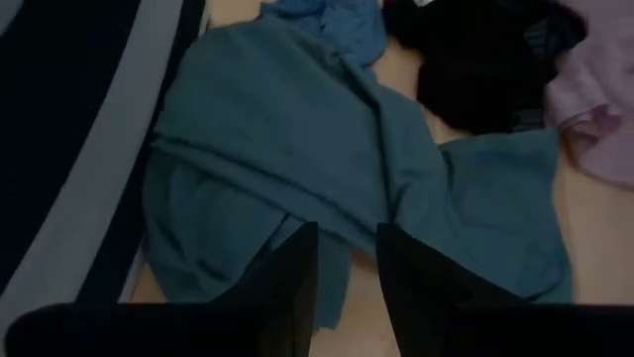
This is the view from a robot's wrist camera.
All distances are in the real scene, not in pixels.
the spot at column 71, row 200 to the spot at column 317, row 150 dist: 14 cm
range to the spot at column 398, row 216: 24 cm
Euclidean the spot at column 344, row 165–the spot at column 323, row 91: 6 cm
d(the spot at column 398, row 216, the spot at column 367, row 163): 5 cm
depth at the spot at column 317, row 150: 21 cm
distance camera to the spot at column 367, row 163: 23 cm
